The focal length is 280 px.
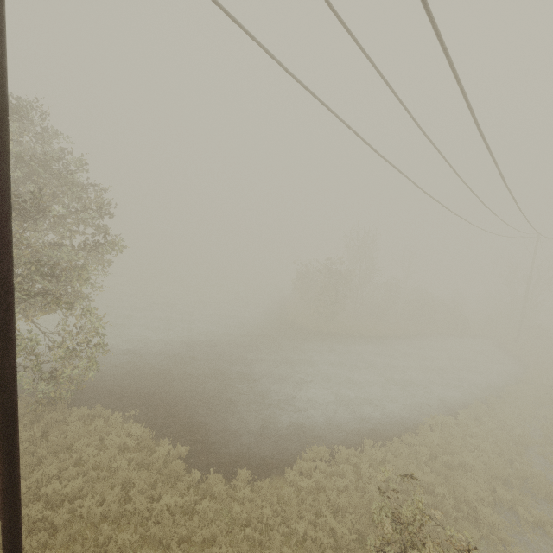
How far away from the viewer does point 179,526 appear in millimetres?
7328

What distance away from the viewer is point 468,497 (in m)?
9.43

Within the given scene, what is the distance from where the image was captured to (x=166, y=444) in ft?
31.0

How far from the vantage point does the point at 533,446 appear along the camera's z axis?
13.3 m

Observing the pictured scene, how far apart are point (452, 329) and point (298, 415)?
90.9ft

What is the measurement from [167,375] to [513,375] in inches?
1043

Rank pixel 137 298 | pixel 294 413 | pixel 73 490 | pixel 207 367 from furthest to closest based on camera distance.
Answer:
pixel 137 298 > pixel 207 367 > pixel 294 413 > pixel 73 490

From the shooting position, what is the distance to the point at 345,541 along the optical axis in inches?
303

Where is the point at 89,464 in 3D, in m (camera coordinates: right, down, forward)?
(-5.89, 5.92, 8.70)

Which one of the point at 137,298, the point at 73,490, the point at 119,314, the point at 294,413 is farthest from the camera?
the point at 137,298

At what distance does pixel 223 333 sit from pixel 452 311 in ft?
91.9

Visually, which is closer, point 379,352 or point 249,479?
point 249,479

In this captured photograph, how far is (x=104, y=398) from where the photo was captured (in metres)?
12.4

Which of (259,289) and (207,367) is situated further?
(259,289)

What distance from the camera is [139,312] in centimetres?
2461

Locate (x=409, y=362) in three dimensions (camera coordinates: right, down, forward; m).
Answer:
(10.73, 6.95, 22.36)

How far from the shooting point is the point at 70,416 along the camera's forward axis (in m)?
11.0

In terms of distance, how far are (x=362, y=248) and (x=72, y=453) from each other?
1118 inches

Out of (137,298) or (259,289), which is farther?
(259,289)

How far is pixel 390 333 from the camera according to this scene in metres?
28.5

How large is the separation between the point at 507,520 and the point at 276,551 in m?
7.91

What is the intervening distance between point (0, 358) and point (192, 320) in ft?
70.8
